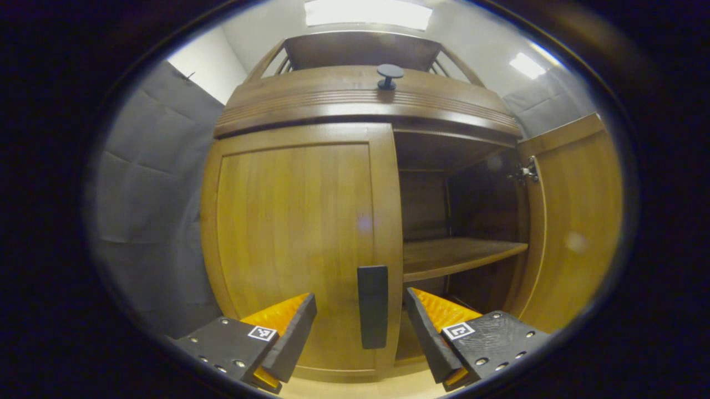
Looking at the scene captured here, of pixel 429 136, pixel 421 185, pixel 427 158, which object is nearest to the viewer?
pixel 429 136

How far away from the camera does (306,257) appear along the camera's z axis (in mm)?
204

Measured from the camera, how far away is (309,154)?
0.725ft

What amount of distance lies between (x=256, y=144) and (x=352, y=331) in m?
0.341

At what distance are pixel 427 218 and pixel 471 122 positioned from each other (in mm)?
397

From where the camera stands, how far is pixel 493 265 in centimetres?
30.2

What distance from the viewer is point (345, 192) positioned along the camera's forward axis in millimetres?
217

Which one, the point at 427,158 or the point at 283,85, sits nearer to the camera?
the point at 283,85

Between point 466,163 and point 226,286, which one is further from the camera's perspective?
point 466,163

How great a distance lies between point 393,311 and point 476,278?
33.5cm

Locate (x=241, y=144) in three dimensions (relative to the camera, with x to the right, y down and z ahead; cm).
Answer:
(-17.2, -10.1, 21.8)

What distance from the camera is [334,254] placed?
20.6 cm

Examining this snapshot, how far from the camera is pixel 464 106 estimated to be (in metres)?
0.241

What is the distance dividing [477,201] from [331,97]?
0.442 meters

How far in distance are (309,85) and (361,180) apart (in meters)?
0.221

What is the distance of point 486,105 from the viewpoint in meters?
0.244

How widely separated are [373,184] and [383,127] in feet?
0.327

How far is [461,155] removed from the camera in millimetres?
369

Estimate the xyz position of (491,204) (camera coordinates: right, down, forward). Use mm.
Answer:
(333, 5, 339)

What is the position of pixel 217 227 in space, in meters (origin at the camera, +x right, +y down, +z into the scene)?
(-0.200, 0.041, 0.201)

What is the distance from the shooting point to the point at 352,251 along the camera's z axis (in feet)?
0.682

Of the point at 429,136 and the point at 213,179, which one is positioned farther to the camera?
the point at 429,136

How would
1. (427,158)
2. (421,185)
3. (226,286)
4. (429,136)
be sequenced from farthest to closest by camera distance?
1. (421,185)
2. (427,158)
3. (429,136)
4. (226,286)
